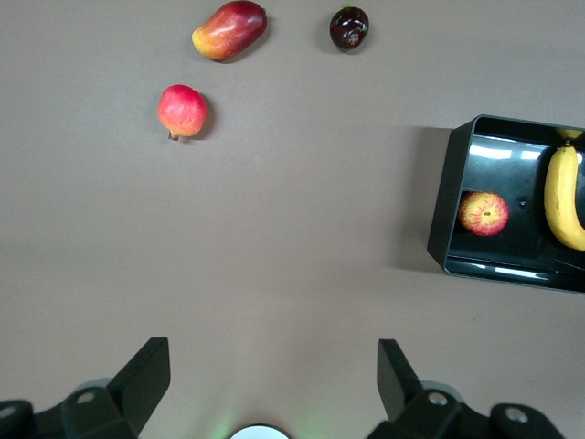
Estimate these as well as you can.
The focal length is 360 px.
Please report the distance between the lens and pixel (x=510, y=28). Use centimeters. A rough figure will do. Format: JSON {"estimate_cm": 57}
Find the distance between pixel (x=566, y=269) and the camera. Use centimeters. A rough figure will do. Format: JSON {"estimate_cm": 64}
depth from camera for pixel (x=461, y=58)
Use centimeters. A rough figure will do. Format: JSON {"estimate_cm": 58}
